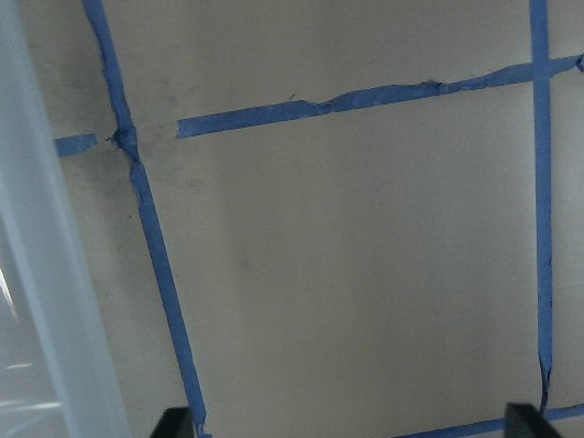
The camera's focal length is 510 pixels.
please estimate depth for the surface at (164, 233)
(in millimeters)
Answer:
310 millimeters
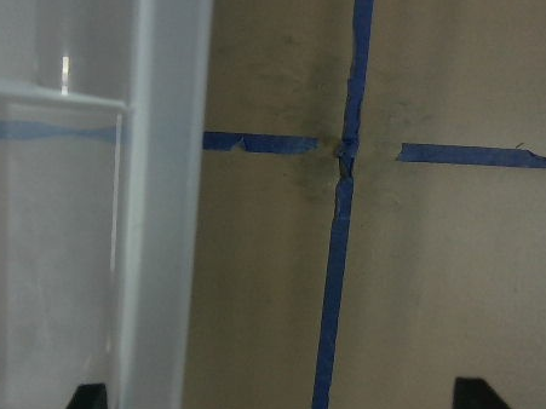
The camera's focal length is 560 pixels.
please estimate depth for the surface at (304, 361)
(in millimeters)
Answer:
340 millimeters
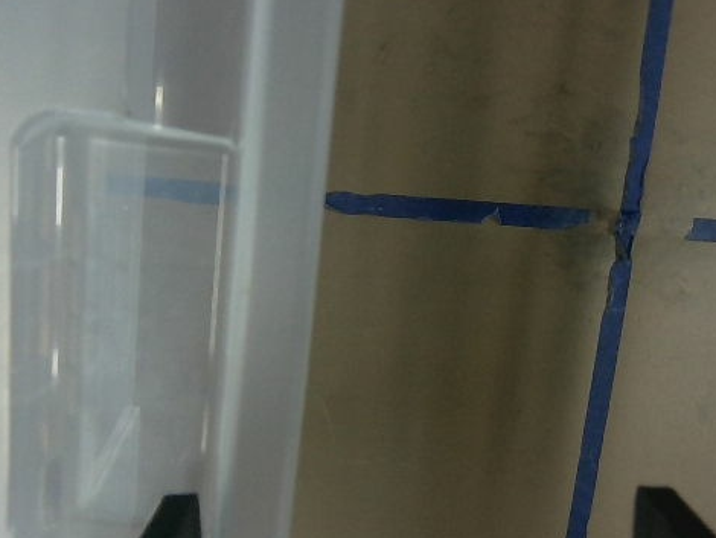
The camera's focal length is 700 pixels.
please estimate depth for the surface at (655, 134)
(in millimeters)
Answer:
301 millimeters
